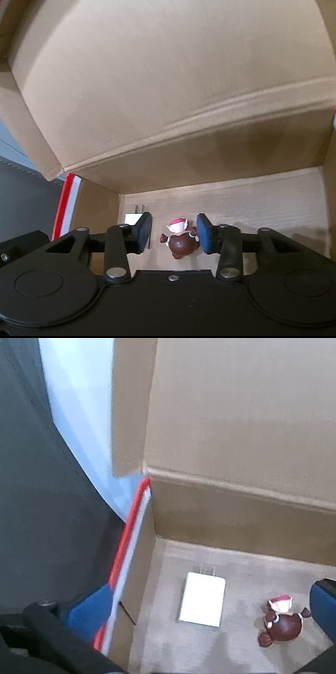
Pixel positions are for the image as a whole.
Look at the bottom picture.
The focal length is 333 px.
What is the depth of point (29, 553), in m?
0.194
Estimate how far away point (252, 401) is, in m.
0.220
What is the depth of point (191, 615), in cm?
28.7
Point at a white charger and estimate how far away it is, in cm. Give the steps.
Position in the image: (201, 600)
Edges: (198, 624), (206, 574)
Span in pixels = sqrt((206 - 198)^2 + (624 - 574)^2) = 51 px
True span: about 4.7 cm
Depth = focal length * true span / span in pixels = 333 * 4.7 / 51 = 30.7 cm
